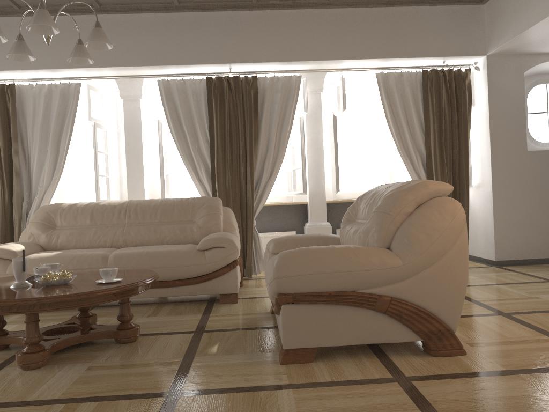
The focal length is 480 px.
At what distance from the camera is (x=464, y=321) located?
3.02 meters

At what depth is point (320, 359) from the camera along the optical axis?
2.41m

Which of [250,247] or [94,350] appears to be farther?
[250,247]

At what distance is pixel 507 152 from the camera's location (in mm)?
5193

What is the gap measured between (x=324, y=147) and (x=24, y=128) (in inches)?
135

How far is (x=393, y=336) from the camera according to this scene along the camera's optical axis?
2.37 meters

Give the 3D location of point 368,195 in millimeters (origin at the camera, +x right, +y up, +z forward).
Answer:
(620, 69, 3133)

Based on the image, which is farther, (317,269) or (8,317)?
(8,317)

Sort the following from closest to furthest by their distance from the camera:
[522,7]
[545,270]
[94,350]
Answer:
[94,350], [522,7], [545,270]

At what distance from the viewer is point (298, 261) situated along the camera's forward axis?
2.36 meters

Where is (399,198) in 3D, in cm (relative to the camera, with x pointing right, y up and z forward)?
(67, 4, 254)

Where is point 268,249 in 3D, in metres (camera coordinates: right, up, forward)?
(-0.04, -0.31, 3.41)

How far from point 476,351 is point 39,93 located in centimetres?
488

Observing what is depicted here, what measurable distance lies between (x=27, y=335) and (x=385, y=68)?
4.37m

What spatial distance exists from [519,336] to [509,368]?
0.56 meters

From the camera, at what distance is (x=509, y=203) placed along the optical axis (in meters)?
5.20

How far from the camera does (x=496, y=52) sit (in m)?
5.09

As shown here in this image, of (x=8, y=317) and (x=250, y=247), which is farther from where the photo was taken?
(x=250, y=247)

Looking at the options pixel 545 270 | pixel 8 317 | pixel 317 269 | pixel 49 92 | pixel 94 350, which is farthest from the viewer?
pixel 49 92

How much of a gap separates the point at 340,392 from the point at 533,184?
4235 mm

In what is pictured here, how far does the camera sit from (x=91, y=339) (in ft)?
9.23

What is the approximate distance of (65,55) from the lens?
4.96m

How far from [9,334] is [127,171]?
290 centimetres
